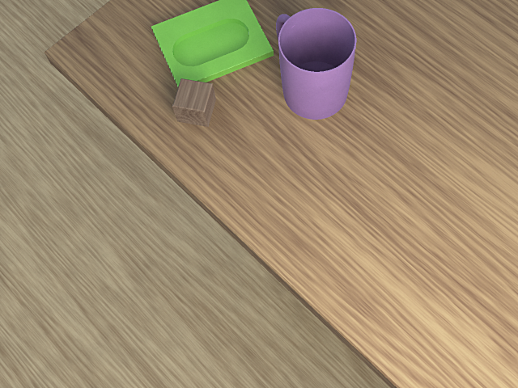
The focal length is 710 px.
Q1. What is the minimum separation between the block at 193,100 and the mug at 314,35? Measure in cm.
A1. 8.1cm

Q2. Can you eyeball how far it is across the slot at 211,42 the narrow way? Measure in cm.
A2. 5.1cm

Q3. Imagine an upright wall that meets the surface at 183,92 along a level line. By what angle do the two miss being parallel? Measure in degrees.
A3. 90 deg

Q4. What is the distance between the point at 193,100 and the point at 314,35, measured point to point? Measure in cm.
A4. 16.2cm

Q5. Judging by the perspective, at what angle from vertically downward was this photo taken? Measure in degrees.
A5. 23 deg

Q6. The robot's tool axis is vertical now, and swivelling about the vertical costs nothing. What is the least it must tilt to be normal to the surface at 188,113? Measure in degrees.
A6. 89 deg

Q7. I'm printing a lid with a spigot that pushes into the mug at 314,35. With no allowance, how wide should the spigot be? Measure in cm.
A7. 8.2cm

